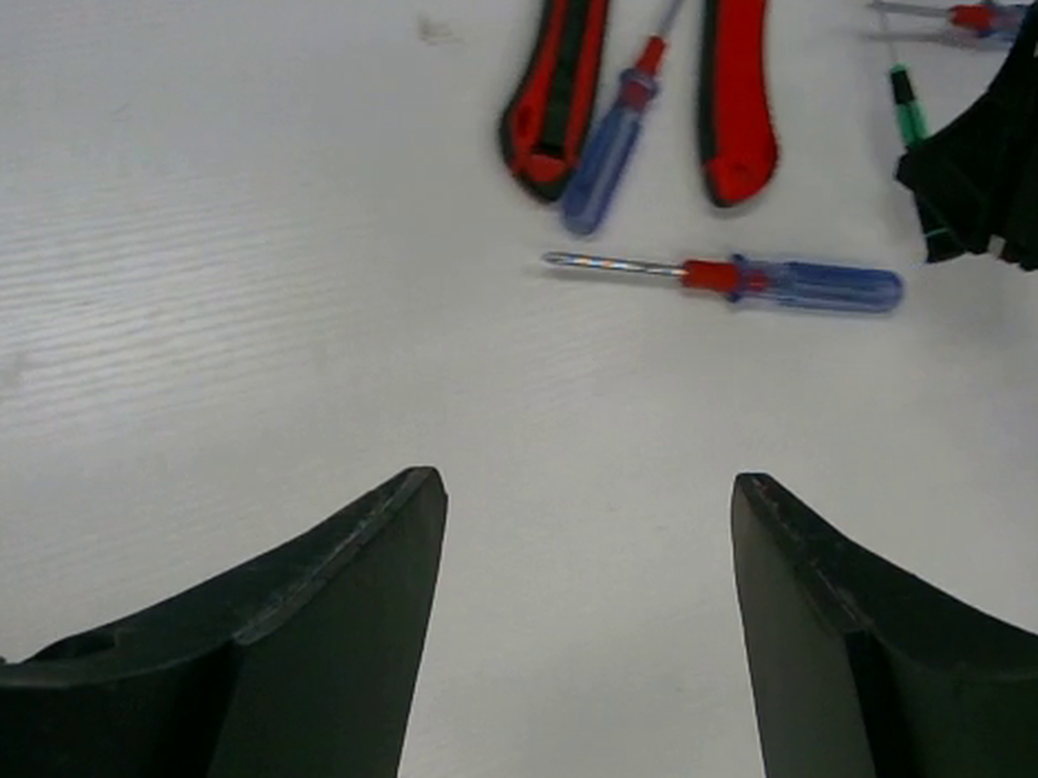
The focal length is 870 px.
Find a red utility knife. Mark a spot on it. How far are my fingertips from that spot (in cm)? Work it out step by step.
Where the fingertips would meet: at (585, 487), depth ≈ 14.9 cm
Red utility knife: at (738, 142), depth ≈ 40.6 cm
Forward = object depth − fingertip depth = 40.6 − 14.9 = 25.7 cm
Right of the fingertips ≈ 6.2 cm
Down from the fingertips ≈ -13.3 cm
Total distance = √(forward² + right² + down²) = √(25.7² + 6.2² + (-13.3)²) = 29.6 cm
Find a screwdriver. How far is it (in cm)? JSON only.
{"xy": [800, 286], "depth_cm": 41.4}
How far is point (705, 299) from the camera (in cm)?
41.3
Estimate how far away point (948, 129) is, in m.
0.368
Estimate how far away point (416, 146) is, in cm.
37.5
